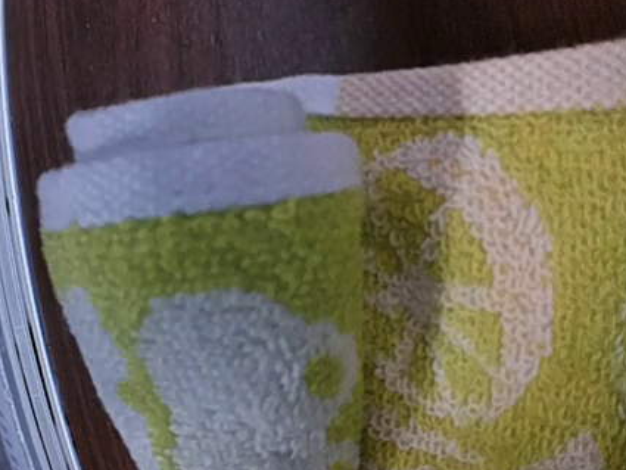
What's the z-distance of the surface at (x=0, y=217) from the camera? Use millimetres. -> Roughly 195 millimetres.
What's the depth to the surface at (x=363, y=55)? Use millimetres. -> Estimated at 78 millimetres.
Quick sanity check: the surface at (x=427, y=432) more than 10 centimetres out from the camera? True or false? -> False
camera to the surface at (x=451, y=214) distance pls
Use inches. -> That's 2.7 inches.
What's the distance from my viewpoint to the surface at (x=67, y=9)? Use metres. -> About 0.135 metres from the camera.
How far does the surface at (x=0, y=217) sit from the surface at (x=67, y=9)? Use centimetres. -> Somewhere around 10.8 centimetres.
